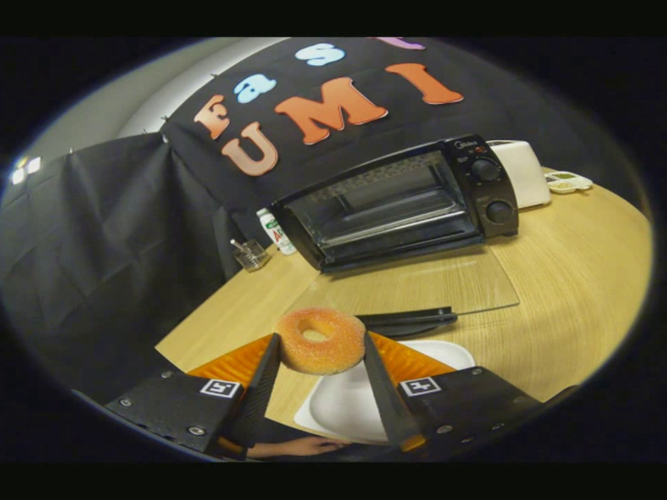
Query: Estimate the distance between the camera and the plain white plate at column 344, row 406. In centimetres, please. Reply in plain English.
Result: Close to 16.2 centimetres.
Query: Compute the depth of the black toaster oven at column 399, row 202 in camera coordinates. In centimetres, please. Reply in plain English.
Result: 44.9 centimetres, roughly.
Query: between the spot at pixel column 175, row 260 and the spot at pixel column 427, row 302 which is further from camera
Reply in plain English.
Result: The farther one is the spot at pixel column 175, row 260.
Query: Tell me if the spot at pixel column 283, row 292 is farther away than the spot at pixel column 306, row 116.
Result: No
